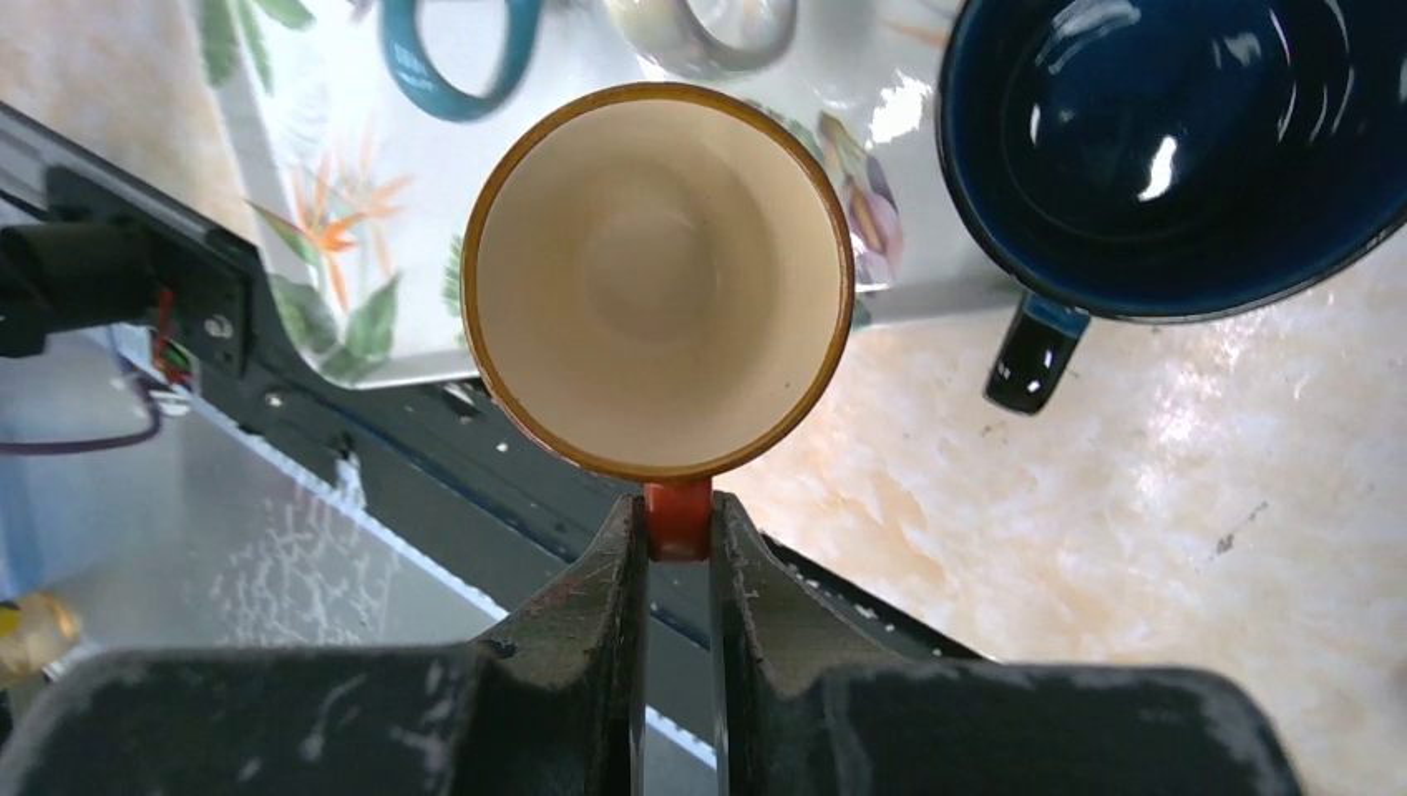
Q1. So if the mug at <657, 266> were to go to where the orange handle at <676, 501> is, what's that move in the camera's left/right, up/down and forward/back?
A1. 0.3 cm to the right, 4.2 cm down, 0.3 cm forward

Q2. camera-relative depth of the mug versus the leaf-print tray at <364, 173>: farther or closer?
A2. closer

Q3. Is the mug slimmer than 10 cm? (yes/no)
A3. yes

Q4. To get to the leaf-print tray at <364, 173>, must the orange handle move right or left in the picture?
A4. left

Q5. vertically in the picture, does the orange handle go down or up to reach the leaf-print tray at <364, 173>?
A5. up

